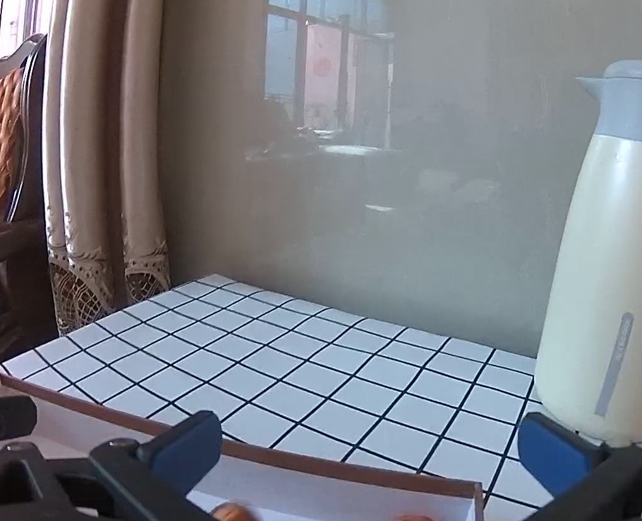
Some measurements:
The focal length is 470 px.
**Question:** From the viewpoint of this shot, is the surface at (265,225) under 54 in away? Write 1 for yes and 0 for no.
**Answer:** 1

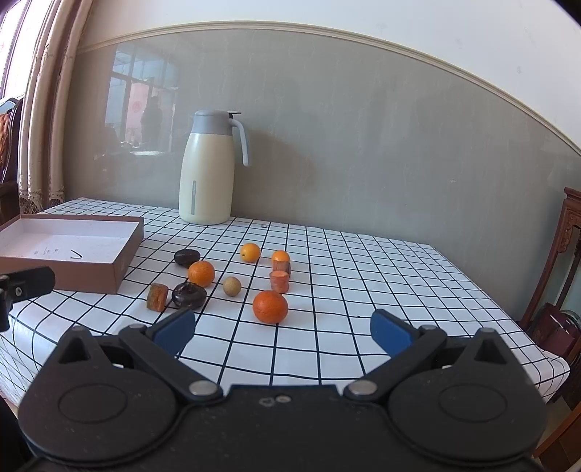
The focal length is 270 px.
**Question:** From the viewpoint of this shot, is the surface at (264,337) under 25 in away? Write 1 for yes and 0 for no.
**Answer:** 1

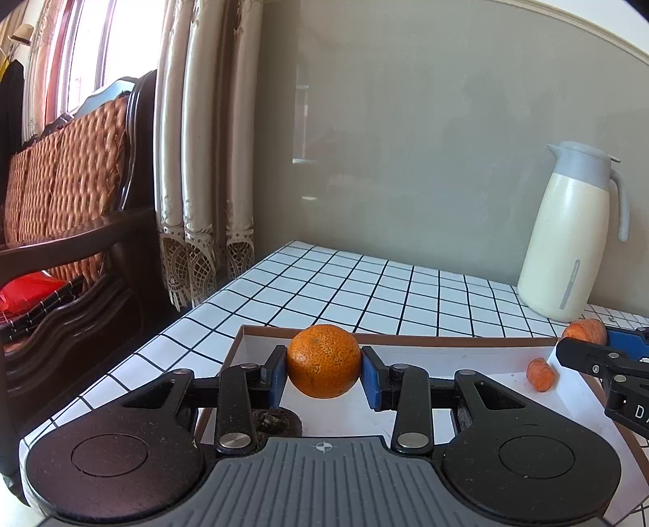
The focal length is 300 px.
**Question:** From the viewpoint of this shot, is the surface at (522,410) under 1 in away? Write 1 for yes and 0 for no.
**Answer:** 0

